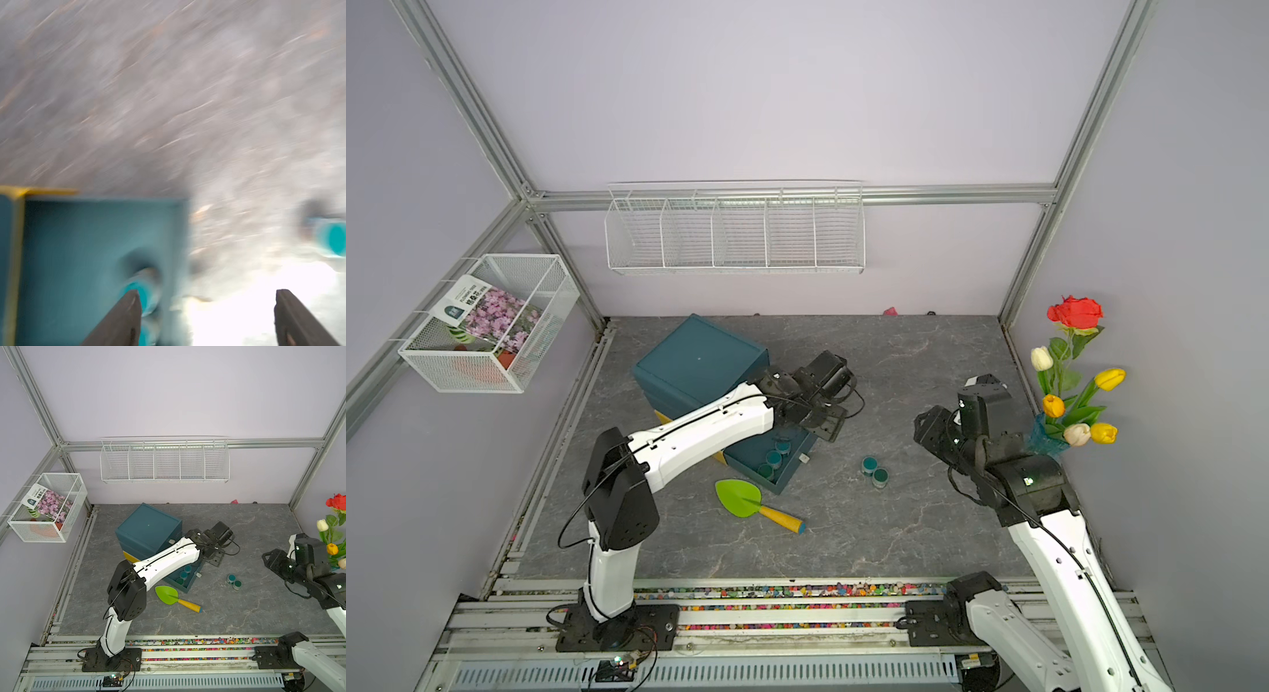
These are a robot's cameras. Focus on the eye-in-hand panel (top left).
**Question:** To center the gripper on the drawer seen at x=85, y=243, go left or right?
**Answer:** left

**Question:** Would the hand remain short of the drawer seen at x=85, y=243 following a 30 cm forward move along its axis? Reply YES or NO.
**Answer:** NO

